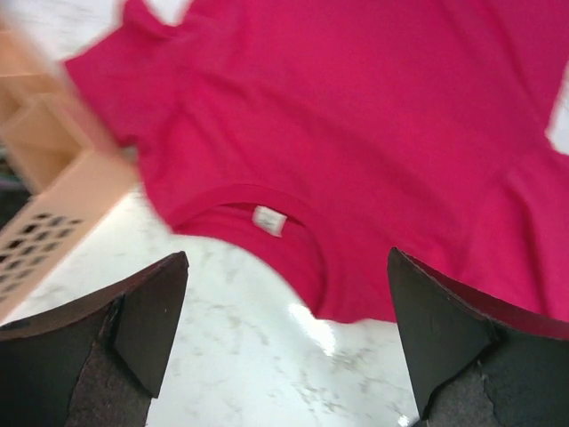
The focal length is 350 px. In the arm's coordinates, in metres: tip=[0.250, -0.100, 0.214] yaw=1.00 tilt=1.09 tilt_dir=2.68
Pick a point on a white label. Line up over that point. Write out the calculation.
White label: pixel (269, 220)
Going straight down, the gripper lands at: (330, 272)
Gap right in the image ≈ -0.055 m
Gap up in the image ≈ 0.051 m
Image right, in the arm's axes = (cos(yaw), sin(yaw)) = (cos(1.00), sin(1.00)) = (0.540, 0.841)
Image up, in the arm's axes = (-sin(yaw), cos(yaw)) = (-0.841, 0.540)
Move = gap right × image right + gap up × image up = -0.055 × (0.540, 0.841) + 0.051 × (-0.841, 0.540) = (-0.073, -0.019) m
New position = tip + move = (0.250, -0.100) + (-0.073, -0.019) = (0.177, -0.119) m
Length of the move = √((-0.073)² + (-0.019)²) = 0.075 m
Lined up already (within 0.02 m)? 0.075 ≥ 0.02, so no
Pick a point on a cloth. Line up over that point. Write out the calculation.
Cloth: pixel (382, 122)
Going straight down, the gripper lands at: (330, 272)
Gap right in the image ≈ 0.058 m
Gap up in the image ≈ 0.150 m
Image right, in the arm's axes = (cos(yaw), sin(yaw)) = (cos(1.00), sin(1.00)) = (0.540, 0.841)
Image up, in the arm's axes = (-sin(yaw), cos(yaw)) = (-0.841, 0.540)
Move = gap right × image right + gap up × image up = 0.058 × (0.540, 0.841) + 0.150 × (-0.841, 0.540) = (-0.095, 0.130) m
New position = tip + move = (0.250, -0.100) + (-0.095, 0.130) = (0.155, 0.030) m
Length of the move = √((-0.095)² + 0.130²) = 0.161 m
Lined up already (within 0.02 m)? 0.161 ≥ 0.02, so no
